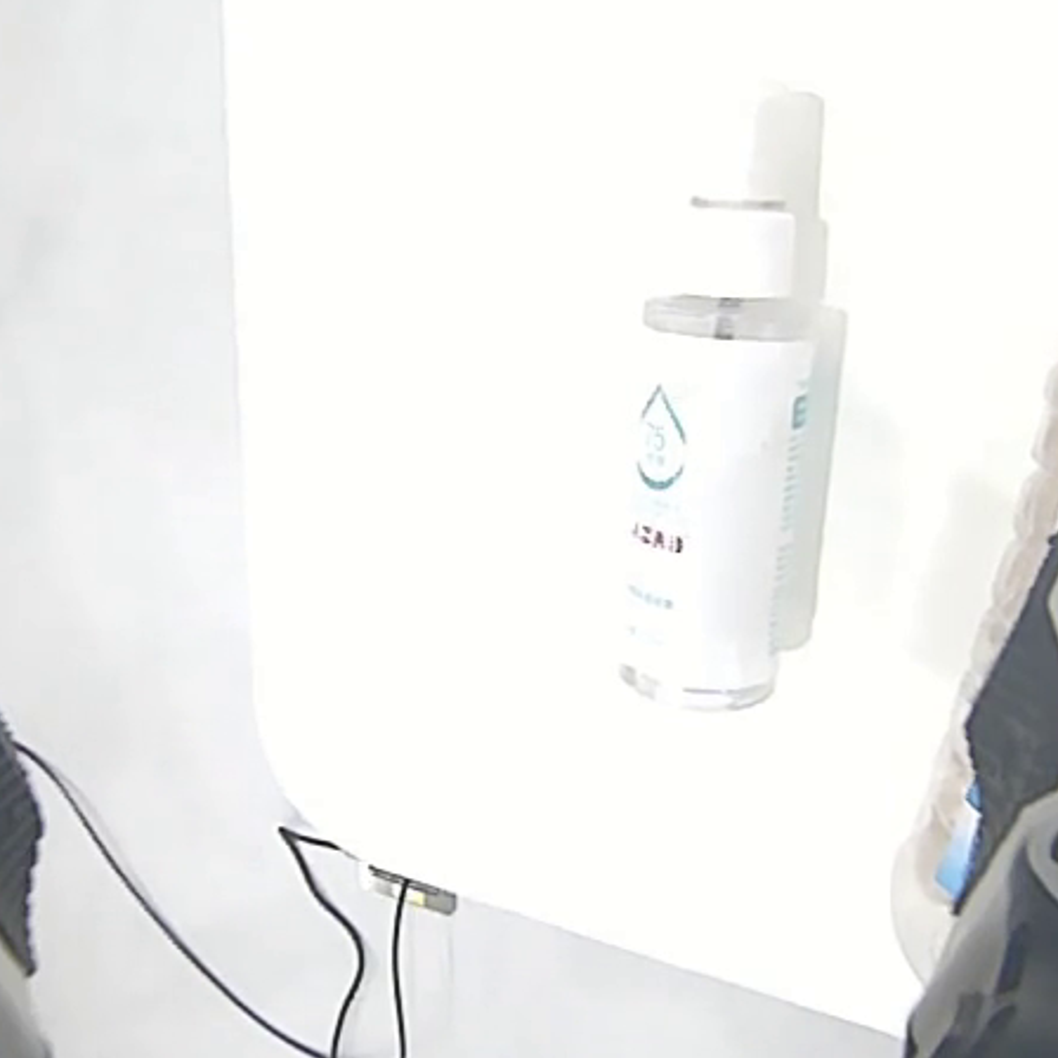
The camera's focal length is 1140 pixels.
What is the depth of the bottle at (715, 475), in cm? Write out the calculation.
Physical size ~ 13.8 cm
Edge pixels: (702, 709), (737, 115)
Apparent size = sqrt((737 - 702)**2 + (709 - 115)**2) = 595 px
Depth = focal length * physical size / apparent size = 1140 * 13.8 / 595 = 26.4 cm
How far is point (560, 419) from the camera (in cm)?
30.6
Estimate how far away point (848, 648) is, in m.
0.284
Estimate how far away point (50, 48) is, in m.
1.166
